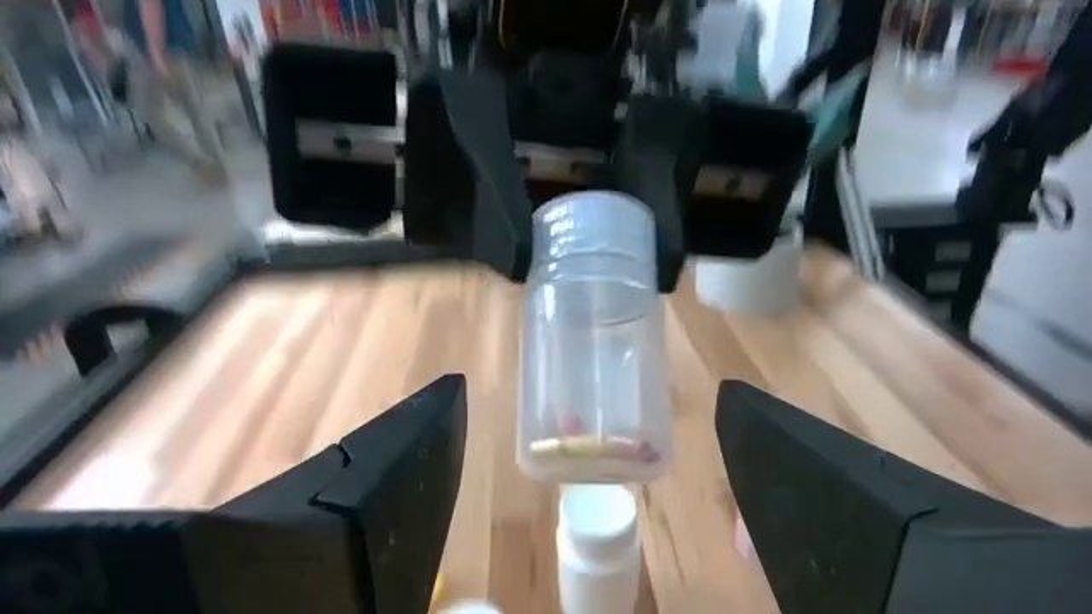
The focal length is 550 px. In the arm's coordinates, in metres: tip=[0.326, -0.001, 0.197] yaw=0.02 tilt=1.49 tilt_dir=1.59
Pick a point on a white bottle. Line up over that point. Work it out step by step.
White bottle: at (598, 510)
Going straight down, the gripper lands at: (601, 431)
Error right in the picture ≈ 0.004 m
Error up in the picture ≈ 0.102 m (measured parallel to the ground, though from here the point appears below the landing spot)
Picture right, in the arm's axes = (cos(yaw), sin(yaw)) = (cos(0.02), sin(0.02)) = (1.000, 0.020)
Picture up, in the arm's axes = (-sin(yaw), cos(yaw)) = (-0.020, 1.000)
Move = error right * picture right + error up * picture up = 0.004 * (1.000, 0.020) + 0.102 * (-0.020, 1.000) = (0.002, 0.102) m
Target = tip + move = (0.326, -0.001) + (0.002, 0.102) = (0.328, 0.101) m
Distance to move = sqrt(0.002^2 + 0.102^2) = 0.102 m
Already lined up (within 0.02 m)? 0.102 >= 0.02, so no
